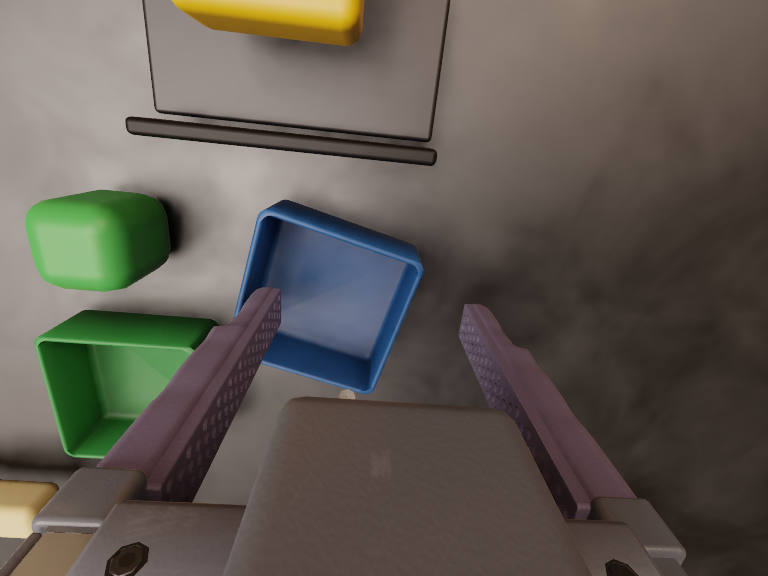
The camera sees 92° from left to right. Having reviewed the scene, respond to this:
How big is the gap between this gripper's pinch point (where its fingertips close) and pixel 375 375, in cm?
3.0

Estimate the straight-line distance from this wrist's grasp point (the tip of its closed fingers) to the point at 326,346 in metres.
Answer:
0.043

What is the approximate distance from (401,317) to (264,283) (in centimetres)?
7.2

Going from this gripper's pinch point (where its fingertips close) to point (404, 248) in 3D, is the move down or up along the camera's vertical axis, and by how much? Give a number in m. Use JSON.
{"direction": "up", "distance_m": 0.029}

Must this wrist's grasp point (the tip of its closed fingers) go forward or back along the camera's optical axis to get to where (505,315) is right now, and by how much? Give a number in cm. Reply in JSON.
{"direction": "forward", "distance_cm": 3.0}

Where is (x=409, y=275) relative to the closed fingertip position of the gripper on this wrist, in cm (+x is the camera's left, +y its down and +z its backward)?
(-1.7, -1.7, -0.1)

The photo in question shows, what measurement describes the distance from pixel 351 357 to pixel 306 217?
0.080 metres

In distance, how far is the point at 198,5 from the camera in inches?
3.75

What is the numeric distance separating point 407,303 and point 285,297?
6.6 centimetres

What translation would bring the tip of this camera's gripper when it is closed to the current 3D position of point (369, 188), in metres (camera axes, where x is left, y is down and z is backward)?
(0.002, -0.057, -0.004)

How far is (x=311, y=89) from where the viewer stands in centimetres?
14.4

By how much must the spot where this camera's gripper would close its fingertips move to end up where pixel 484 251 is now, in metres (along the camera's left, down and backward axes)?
(-0.055, -0.029, -0.016)

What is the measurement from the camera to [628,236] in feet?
0.603

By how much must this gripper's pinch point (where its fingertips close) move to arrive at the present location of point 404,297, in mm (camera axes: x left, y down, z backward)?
(-14, -7, 4)

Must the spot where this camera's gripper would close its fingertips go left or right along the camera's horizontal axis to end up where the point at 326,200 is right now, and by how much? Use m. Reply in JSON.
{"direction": "left", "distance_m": 0.022}

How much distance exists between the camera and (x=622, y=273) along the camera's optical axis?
0.191 meters

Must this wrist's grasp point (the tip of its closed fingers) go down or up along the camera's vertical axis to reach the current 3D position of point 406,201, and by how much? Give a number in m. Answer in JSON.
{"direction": "up", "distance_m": 0.052}

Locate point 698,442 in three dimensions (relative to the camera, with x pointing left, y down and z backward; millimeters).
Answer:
(-199, 98, -236)

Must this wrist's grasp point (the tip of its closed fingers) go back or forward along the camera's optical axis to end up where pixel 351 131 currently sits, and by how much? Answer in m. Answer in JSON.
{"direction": "back", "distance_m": 0.018}

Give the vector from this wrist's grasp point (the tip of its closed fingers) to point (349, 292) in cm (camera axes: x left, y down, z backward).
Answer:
(1.2, -0.9, -1.8)
